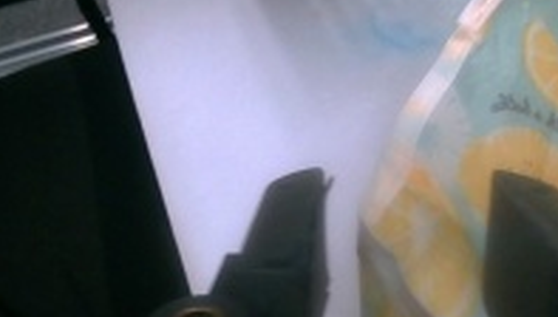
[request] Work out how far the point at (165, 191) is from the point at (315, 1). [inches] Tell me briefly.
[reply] Estimated: 3.5 inches.
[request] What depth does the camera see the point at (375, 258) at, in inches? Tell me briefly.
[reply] Looks like 4.7 inches.
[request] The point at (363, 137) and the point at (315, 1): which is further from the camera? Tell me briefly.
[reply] Looks like the point at (315, 1).
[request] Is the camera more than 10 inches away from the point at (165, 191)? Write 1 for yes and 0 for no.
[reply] 0
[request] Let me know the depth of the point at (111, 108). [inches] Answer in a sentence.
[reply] The camera is 12.8 inches from the point at (111, 108).
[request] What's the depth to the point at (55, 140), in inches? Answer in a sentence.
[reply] That's 12.6 inches.
